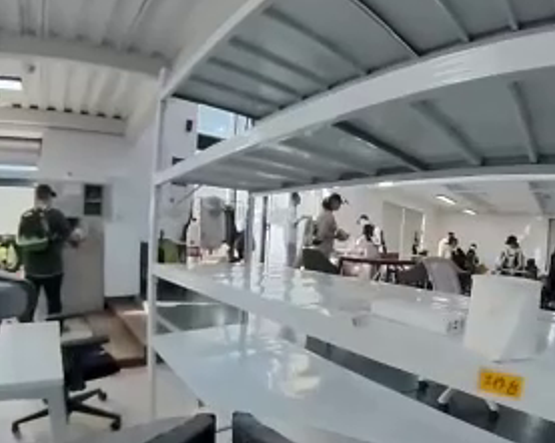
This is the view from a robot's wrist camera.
Work out how far the spot at (109, 97) is from the camera's viewpoint. ~3.46 meters
Is the spot at (431, 175) nearer the camera than the spot at (69, 49), or is it the reverse? The spot at (431, 175)
From this vantage point, how far off is the spot at (105, 47)? ~2.36 meters
Looking at this photo, is the spot at (171, 7) farther from the camera than the spot at (15, 191)? Nope
Determine the distance from the spot at (431, 175) to the spot at (105, 47). ~2.87 meters
Find the real distance, not the image one, between the spot at (109, 97) and the spot at (171, 7). ~1.98 meters
Now find how far the spot at (15, 191) is from the spot at (461, 373). ~5.13 meters
